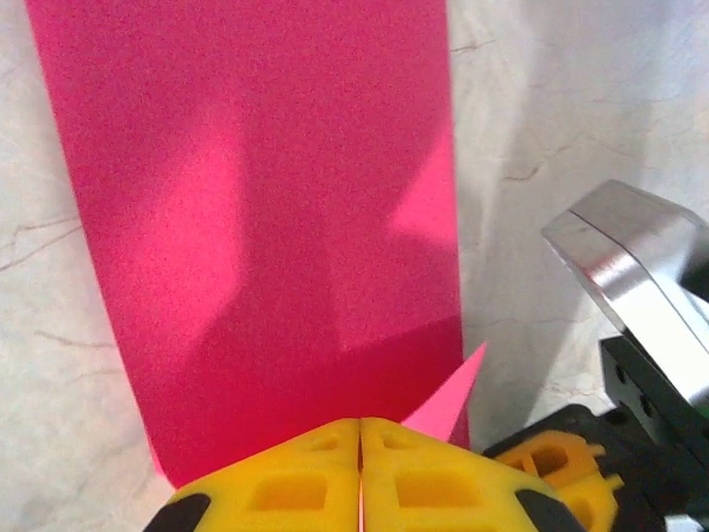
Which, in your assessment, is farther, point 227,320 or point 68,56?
point 227,320

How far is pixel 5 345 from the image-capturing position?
73mm

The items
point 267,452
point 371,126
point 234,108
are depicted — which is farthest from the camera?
point 371,126

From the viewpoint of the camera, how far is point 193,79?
0.296 ft

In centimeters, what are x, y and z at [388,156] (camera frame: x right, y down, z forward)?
(0.9, -2.9, 12.6)

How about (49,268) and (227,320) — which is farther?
(227,320)

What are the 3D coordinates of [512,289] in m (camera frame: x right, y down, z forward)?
(0.058, 0.009, 0.171)

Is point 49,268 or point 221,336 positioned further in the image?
point 221,336

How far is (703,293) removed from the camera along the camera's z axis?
83 mm

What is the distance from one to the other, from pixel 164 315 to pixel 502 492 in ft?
0.22

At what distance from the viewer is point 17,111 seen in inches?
2.87

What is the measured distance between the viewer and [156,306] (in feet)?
0.29

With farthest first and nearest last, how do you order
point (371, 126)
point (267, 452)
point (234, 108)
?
point (371, 126) > point (234, 108) > point (267, 452)

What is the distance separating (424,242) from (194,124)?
0.07 metres

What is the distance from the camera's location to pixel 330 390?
0.12m

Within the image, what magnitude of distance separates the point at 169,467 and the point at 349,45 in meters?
0.10

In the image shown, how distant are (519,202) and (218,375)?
0.12m

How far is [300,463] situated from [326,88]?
0.08 m

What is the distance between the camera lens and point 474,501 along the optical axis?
0.06 metres

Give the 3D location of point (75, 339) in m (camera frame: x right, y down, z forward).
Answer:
(-0.048, 0.013, 0.080)

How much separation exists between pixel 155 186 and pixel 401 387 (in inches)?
3.31

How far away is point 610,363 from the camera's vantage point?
15.7cm

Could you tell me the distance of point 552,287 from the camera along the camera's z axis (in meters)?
0.19
